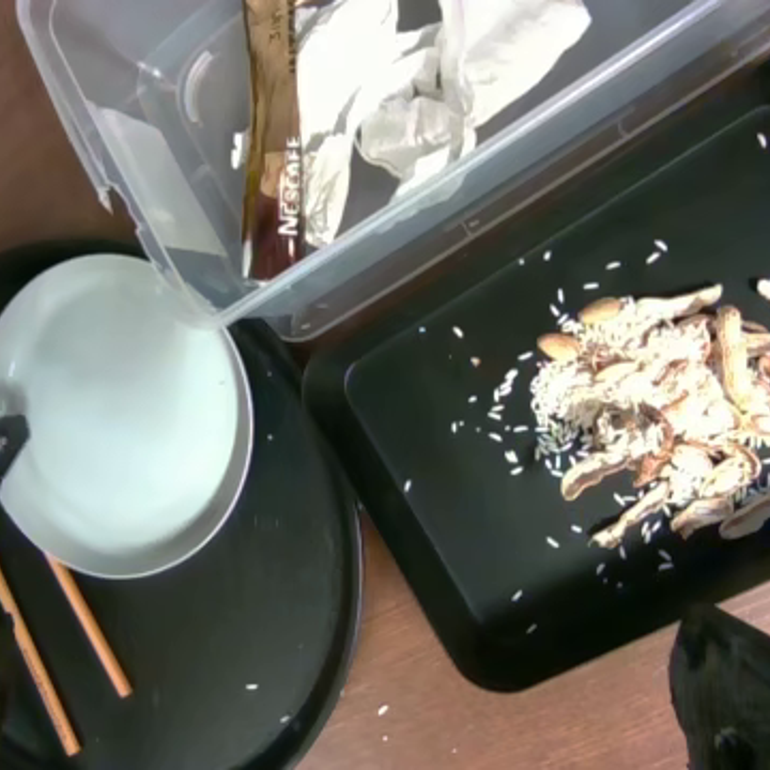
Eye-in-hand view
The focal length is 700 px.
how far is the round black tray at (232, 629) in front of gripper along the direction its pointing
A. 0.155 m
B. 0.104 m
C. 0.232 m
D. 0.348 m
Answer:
C.
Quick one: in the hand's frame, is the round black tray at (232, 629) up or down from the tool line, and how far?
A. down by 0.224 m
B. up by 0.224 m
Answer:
A.
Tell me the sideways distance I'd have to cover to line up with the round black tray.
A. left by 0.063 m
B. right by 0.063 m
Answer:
A.
